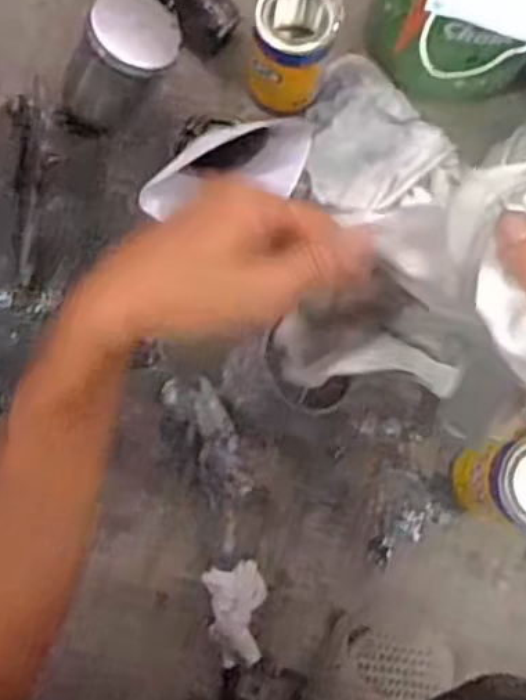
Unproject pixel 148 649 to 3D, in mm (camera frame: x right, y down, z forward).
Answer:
(-101, 262, 728)

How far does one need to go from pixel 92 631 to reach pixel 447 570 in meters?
0.32

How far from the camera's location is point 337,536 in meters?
0.73

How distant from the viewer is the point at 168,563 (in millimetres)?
723

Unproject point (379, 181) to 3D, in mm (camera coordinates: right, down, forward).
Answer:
(107, -154, 726)

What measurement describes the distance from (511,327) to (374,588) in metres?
0.45

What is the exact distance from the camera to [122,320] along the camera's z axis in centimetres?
35.5

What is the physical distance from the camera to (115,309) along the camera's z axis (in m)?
0.35

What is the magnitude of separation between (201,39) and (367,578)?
20.64 inches

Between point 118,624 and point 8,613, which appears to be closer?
point 8,613

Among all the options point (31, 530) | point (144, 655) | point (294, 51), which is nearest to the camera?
point (31, 530)

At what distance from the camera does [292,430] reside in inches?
28.37

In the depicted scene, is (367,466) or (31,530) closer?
(31,530)

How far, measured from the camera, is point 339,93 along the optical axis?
0.76 metres

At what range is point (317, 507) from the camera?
730 millimetres

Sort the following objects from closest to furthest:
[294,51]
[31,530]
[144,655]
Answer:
[31,530]
[294,51]
[144,655]

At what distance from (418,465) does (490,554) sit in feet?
0.32

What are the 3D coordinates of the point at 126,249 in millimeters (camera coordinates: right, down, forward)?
(-62, -46, 361)

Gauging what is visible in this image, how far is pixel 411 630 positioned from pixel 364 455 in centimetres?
15.6

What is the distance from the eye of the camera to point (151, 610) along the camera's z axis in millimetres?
728

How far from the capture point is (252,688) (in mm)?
720

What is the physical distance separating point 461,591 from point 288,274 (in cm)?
48.1

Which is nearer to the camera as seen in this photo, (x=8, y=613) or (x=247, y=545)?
(x=8, y=613)
